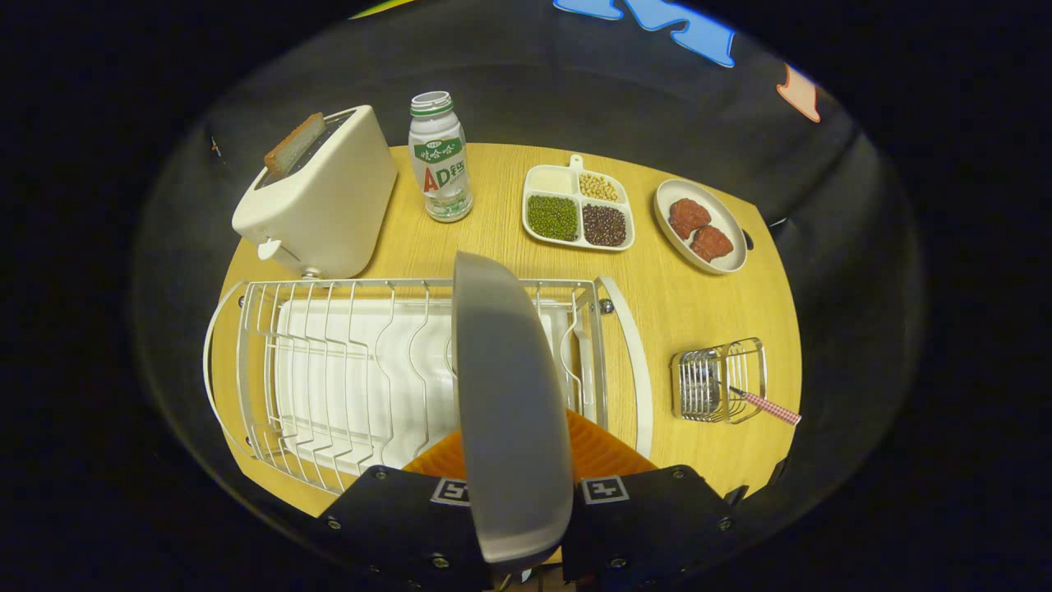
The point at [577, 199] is 1.9 cm above the table.
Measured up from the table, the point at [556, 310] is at 1.8 cm.
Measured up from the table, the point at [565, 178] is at 1.6 cm.
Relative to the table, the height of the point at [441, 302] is 1.5 cm.
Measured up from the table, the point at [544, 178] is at 1.6 cm.
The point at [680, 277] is 0.0 cm above the table.
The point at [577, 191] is 1.9 cm above the table.
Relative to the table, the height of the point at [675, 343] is 0.0 cm.
